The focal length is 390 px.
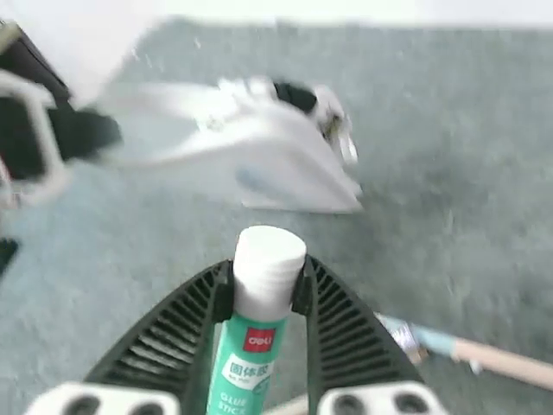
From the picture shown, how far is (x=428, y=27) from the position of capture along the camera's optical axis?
1.784 feet

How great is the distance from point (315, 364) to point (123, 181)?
21.07 inches

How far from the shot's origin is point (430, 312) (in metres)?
0.326

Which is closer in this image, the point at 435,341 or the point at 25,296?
the point at 435,341

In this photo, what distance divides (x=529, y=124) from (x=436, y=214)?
14.6 cm

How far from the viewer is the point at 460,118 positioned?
0.441 metres

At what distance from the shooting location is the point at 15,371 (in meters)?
0.436

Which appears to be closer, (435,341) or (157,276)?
(435,341)

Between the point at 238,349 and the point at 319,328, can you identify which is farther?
the point at 238,349

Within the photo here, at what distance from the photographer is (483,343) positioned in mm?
300

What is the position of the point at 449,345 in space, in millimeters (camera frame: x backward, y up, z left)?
(-292, -102, -124)

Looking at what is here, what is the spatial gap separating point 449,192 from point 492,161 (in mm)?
56

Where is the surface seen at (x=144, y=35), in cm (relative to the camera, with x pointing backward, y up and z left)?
(-84.3, 37.1, 30.1)

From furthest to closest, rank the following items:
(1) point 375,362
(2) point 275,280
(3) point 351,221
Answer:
(3) point 351,221, (2) point 275,280, (1) point 375,362

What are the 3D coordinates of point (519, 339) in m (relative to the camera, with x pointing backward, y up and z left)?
(-0.294, -0.099, -0.177)

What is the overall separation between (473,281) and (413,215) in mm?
83

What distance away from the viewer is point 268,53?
0.649 meters

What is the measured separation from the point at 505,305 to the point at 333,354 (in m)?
0.277

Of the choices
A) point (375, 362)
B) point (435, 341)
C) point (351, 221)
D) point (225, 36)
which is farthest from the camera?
point (225, 36)

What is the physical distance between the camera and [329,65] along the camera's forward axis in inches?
22.66

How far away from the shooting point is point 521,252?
1.091ft

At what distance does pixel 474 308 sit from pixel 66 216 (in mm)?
532

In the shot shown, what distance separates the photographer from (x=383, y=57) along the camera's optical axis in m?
0.549
